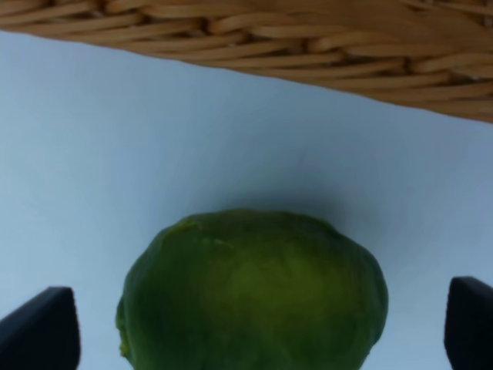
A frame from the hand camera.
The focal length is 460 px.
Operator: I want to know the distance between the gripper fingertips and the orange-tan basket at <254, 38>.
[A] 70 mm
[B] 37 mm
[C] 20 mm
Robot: [A]
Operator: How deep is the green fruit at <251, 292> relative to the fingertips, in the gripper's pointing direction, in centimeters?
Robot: 1.3 cm
